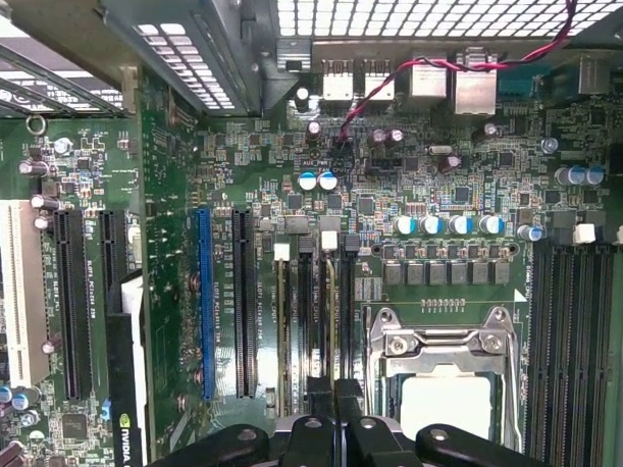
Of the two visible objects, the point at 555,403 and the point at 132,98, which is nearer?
the point at 132,98

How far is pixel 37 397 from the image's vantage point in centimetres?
19.3

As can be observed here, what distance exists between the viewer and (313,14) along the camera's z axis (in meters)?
0.134

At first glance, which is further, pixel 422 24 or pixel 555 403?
pixel 555 403

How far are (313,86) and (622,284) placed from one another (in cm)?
17.9

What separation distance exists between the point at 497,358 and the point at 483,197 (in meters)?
0.078

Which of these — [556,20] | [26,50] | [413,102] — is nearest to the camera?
[26,50]

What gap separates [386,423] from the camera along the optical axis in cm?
11.7

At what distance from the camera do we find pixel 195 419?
170 mm

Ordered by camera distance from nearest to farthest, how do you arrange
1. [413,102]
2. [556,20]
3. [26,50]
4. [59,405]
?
[26,50] → [556,20] → [413,102] → [59,405]

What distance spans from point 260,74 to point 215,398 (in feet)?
0.506

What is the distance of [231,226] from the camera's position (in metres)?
0.187

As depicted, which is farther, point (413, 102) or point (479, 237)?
point (479, 237)

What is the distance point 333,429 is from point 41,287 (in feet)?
0.515

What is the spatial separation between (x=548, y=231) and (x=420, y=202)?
6.3 centimetres

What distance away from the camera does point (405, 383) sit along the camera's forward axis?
192 millimetres

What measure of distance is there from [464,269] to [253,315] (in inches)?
4.01

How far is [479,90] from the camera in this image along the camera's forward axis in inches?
6.36

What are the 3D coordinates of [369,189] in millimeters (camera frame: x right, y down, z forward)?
(27, -21, 192)

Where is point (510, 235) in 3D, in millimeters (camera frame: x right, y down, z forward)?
(96, 1, 196)

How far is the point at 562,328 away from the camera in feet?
0.638

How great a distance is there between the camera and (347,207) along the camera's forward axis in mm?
193

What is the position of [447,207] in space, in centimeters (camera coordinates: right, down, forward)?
(6.5, -1.2, 19.4)
